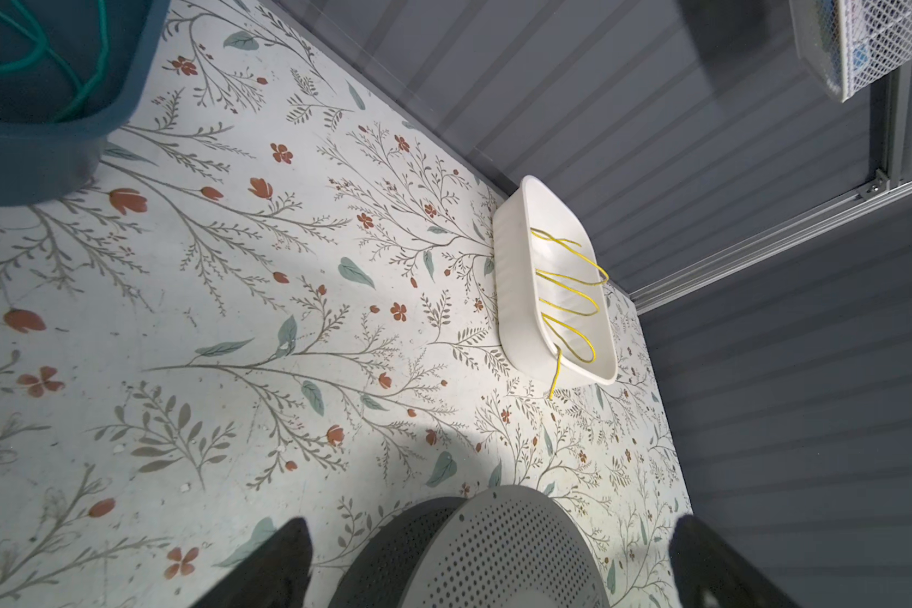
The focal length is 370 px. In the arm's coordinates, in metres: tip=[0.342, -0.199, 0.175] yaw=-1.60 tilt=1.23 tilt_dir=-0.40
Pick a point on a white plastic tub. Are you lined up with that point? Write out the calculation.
White plastic tub: at (525, 330)
Where the gripper would land if lowered straight down: (261, 574)
Gap right in the picture ≈ 0.164 m
Gap up in the picture ≈ 0.195 m
Picture right, in the arm's axes = (cos(yaw), sin(yaw)) = (cos(-1.60), sin(-1.60)) = (-0.029, -1.000)
Picture up, in the arm's axes = (-sin(yaw), cos(yaw)) = (1.000, -0.029)
Move = gap right × picture right + gap up × picture up = 0.164 × (-0.029, -1.000) + 0.195 × (1.000, -0.029) = (0.190, -0.170) m
Goal = tip + move = (0.342, -0.199) + (0.190, -0.170) = (0.532, -0.369) m
Length of the move = √(0.190² + (-0.170)²) = 0.255 m
Lined up (within 0.02 m)? 0.255 ≥ 0.02, so no
